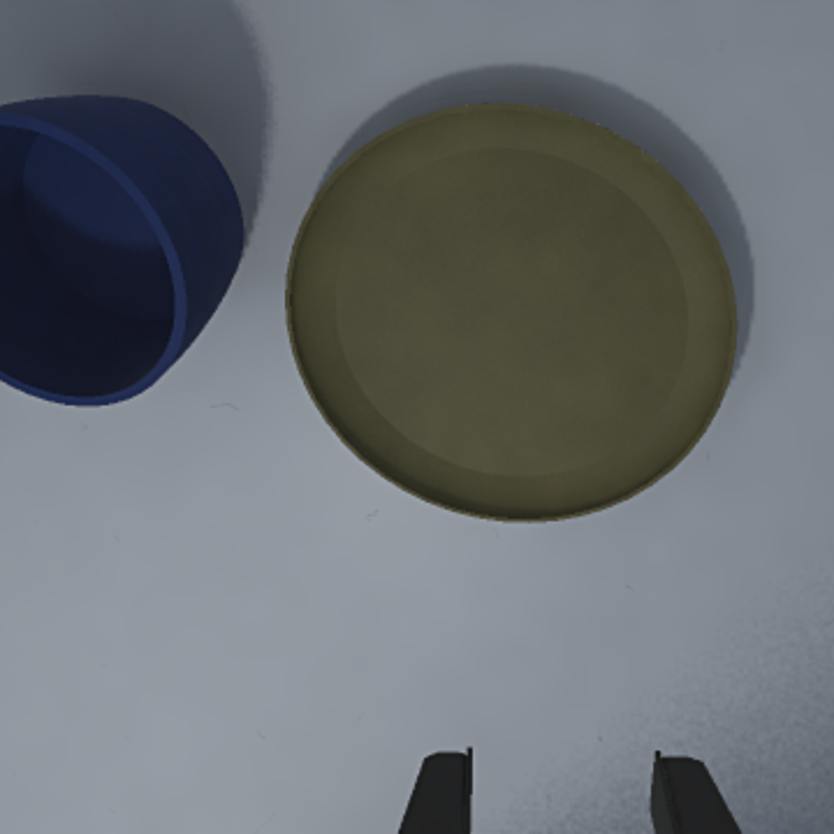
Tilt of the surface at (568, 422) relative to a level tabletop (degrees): 0
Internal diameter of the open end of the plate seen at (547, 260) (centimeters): 14.6
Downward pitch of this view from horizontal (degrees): 57
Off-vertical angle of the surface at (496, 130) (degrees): 68
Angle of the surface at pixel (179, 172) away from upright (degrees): 5
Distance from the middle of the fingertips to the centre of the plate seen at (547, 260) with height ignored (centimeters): 4.4
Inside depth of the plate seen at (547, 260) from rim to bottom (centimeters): 0.9
